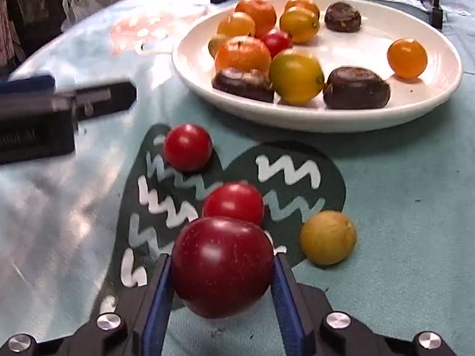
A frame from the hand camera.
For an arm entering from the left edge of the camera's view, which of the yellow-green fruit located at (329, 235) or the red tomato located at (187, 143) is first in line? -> the red tomato
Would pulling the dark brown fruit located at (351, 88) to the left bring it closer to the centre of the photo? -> yes
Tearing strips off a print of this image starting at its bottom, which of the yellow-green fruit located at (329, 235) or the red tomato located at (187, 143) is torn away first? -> the yellow-green fruit
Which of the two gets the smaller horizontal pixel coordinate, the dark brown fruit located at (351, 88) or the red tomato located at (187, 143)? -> the red tomato
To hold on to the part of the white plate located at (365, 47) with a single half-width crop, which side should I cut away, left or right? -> left
